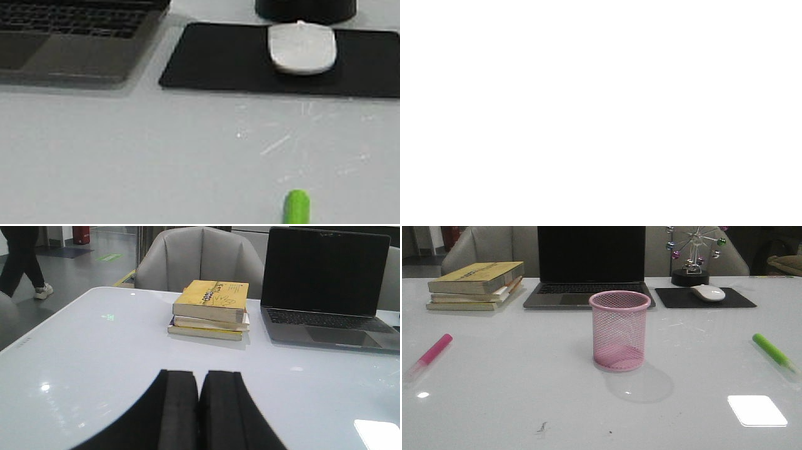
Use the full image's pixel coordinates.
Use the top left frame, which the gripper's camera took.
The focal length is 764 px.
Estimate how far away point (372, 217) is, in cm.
46.4
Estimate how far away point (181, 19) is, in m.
0.770
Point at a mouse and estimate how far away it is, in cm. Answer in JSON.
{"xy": [302, 49], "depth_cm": 64.4}
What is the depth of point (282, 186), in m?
0.493
